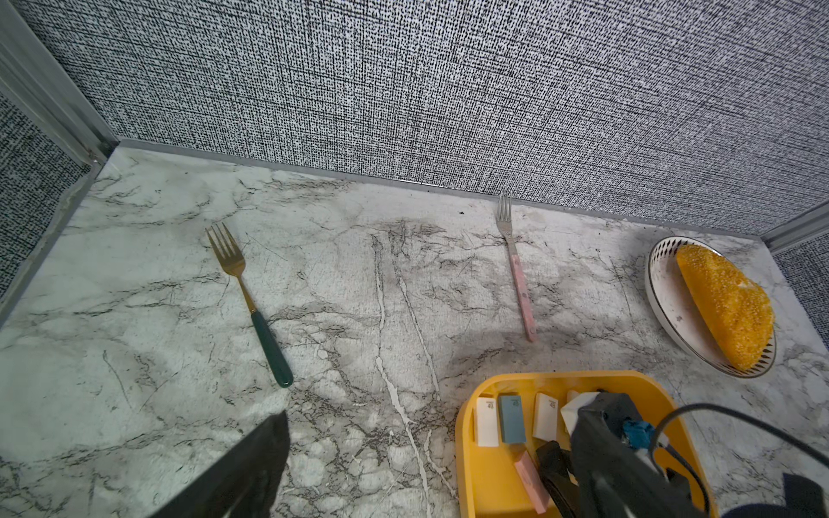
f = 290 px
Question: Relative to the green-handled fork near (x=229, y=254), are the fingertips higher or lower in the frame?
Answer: Lower

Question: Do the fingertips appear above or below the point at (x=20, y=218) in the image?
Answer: Below

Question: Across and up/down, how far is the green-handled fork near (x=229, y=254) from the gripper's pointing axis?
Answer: Left 0.224 m / down 0.053 m

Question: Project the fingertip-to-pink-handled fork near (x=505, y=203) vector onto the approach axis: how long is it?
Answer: ~0.384 m

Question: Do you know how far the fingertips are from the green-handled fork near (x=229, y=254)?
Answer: ~0.332 m

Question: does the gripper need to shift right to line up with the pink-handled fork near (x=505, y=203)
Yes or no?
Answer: Yes

